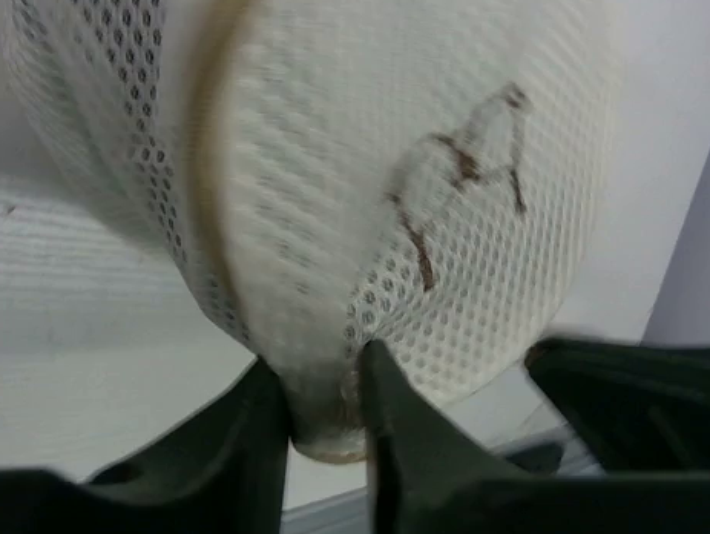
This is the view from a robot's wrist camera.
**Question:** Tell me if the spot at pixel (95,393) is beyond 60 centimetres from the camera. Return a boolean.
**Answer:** False

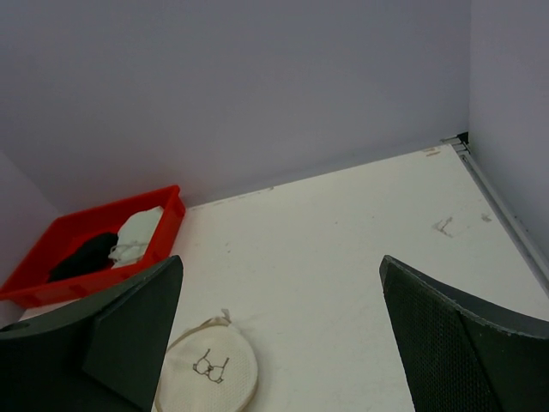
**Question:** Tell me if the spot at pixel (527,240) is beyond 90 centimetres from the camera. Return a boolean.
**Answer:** False

